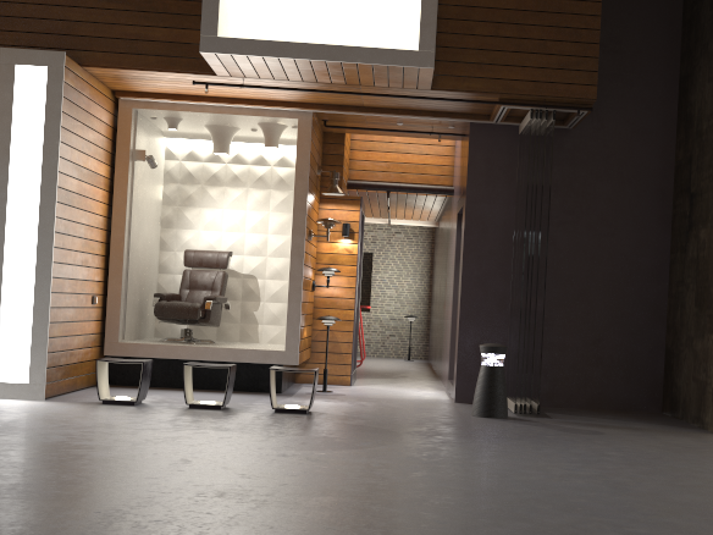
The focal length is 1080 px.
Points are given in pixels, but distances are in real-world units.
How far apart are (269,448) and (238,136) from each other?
21.2ft

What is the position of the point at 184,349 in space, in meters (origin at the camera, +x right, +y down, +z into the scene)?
(-1.78, 0.87, 11.53)

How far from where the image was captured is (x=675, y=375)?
10986 millimetres

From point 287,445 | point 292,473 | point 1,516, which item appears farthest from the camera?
point 287,445

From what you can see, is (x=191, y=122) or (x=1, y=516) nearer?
(x=1, y=516)

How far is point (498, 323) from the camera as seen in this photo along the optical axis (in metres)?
11.6

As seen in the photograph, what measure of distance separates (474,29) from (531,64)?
25.0 inches

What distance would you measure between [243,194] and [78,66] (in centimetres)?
331

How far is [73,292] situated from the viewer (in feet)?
34.5

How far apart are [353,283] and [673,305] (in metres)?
3.93

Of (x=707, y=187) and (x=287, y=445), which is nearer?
(x=287, y=445)

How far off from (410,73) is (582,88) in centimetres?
178

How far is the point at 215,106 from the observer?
11.6 metres

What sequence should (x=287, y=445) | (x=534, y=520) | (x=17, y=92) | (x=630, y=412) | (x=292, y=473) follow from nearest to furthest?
1. (x=534, y=520)
2. (x=292, y=473)
3. (x=287, y=445)
4. (x=17, y=92)
5. (x=630, y=412)

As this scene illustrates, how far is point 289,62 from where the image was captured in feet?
31.4

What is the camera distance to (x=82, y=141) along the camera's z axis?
10.6m

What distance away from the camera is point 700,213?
10.4m

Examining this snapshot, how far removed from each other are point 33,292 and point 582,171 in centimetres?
571

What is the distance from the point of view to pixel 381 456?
7.16m

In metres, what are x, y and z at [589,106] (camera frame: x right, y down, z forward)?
(2.26, -1.56, 10.39)

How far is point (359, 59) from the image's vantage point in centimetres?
936

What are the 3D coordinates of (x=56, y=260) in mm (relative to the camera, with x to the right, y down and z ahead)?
(-2659, -56, 9963)
